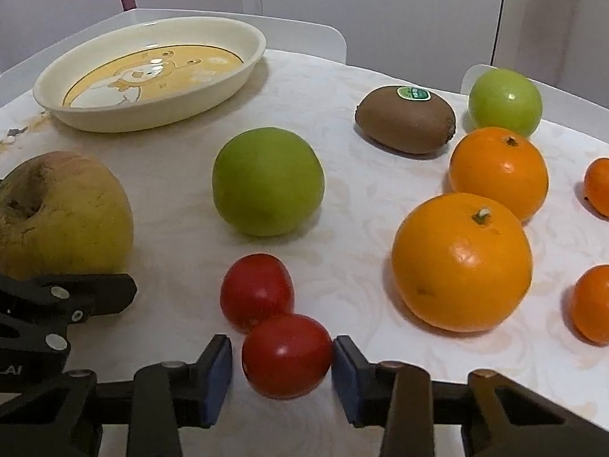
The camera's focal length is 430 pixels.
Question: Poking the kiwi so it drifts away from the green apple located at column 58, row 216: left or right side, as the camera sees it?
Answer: left

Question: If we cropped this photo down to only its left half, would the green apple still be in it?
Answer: yes

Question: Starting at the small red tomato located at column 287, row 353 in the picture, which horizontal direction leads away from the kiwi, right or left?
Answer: left

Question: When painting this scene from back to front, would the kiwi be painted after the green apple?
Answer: no

